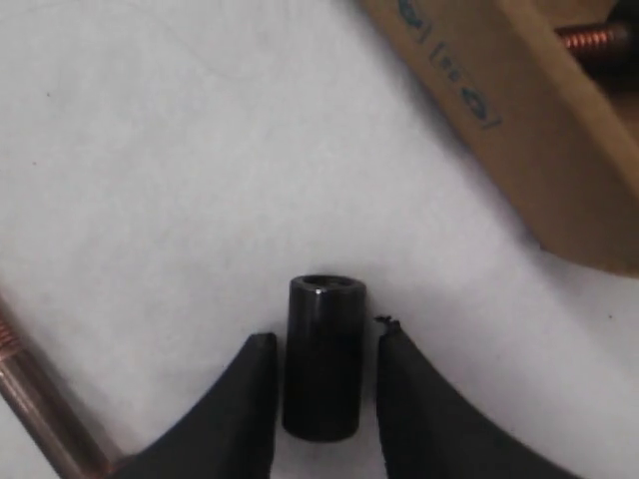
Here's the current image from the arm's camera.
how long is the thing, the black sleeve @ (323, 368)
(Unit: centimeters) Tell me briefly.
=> Around 3.7 cm long.
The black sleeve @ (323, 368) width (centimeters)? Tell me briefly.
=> It measures about 1.9 cm.
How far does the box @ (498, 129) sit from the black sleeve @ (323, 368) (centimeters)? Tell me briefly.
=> Looks like 6.4 cm.
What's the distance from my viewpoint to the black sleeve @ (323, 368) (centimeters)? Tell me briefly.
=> The depth is 11.0 cm.
